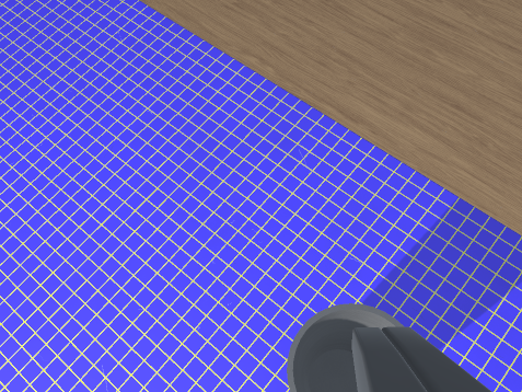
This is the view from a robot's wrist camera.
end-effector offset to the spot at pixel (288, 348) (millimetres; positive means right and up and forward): -4, -119, 164
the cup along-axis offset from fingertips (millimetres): 149
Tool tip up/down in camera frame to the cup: down
